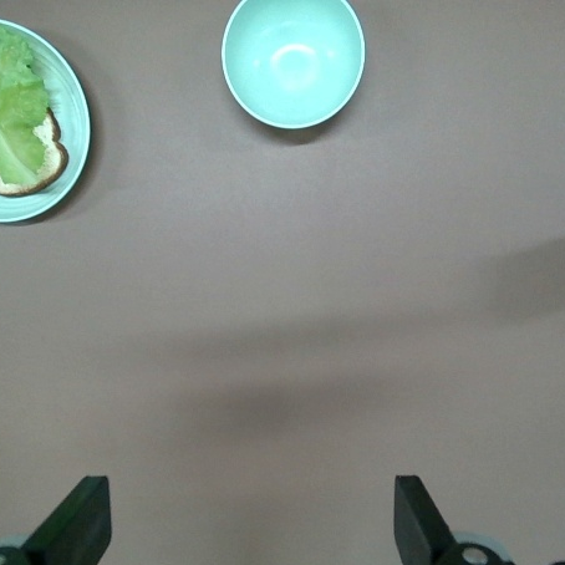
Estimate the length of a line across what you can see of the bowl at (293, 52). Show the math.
True size ≈ 13.4 cm
Opposite edges: (223, 64), (364, 64)
Size in the image = 364 - 223 = 141 px
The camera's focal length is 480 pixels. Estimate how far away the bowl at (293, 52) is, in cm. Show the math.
Distance from the camera = focal length × true size / size in the image = 480 × 13.4 / 141 = 45.6 cm
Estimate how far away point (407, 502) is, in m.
0.133
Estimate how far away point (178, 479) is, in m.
0.578
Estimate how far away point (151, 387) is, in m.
0.559
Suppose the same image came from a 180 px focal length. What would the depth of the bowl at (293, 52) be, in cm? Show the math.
Distance from the camera = focal length × true size / size in the image = 180 × 13.4 / 141 = 17.1 cm
